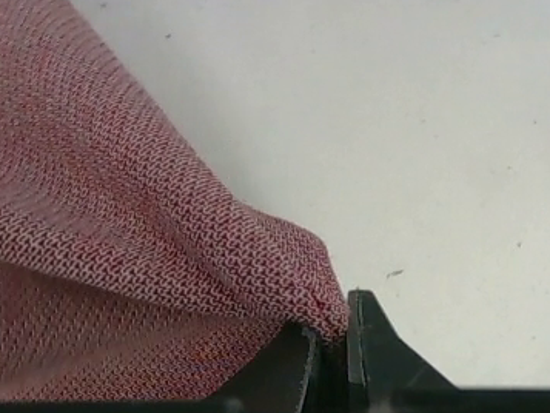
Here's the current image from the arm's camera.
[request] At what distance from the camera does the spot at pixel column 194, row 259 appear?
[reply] 12.7 cm.
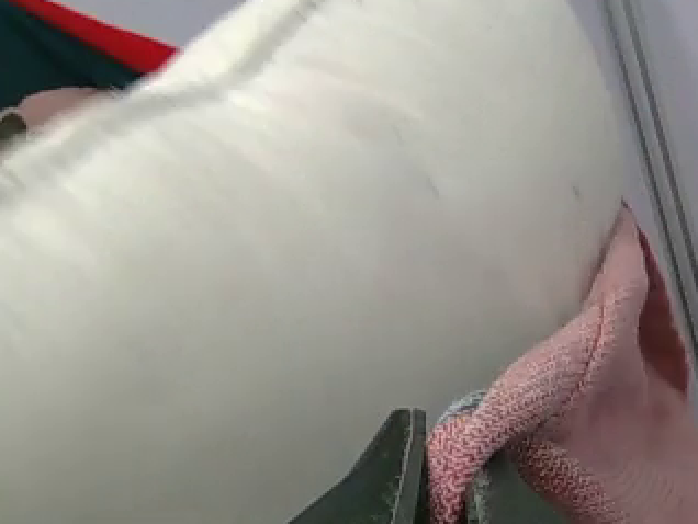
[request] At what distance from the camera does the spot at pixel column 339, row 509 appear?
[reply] 9.8 cm.
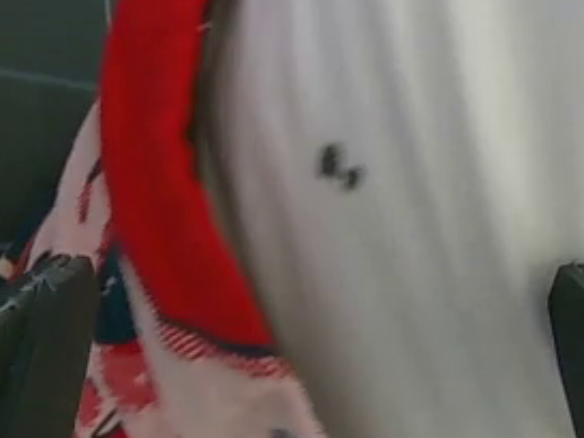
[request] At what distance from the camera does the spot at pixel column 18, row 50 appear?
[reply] 52.5 cm.
